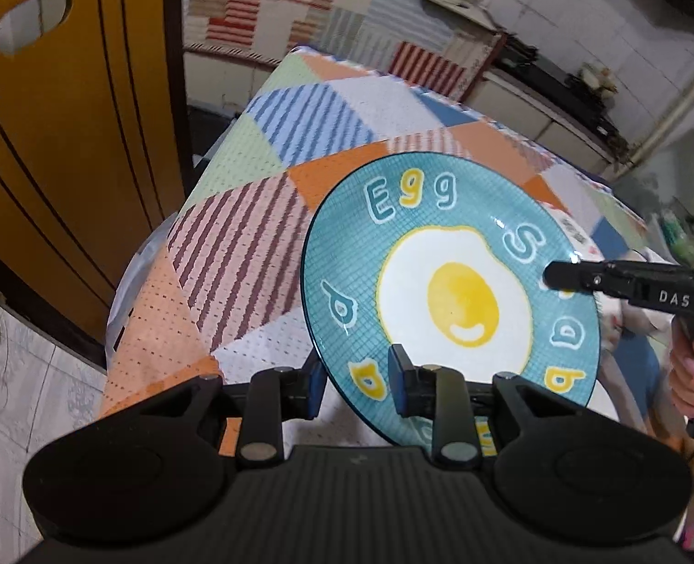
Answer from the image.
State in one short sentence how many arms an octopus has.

An octopus has eight arms.

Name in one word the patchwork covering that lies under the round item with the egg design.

Tablecloth

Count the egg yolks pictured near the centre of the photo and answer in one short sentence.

There is one egg yolk pictured.

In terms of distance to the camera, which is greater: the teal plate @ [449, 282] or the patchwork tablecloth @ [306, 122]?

The patchwork tablecloth

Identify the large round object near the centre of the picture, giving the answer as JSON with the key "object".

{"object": "teal plate"}

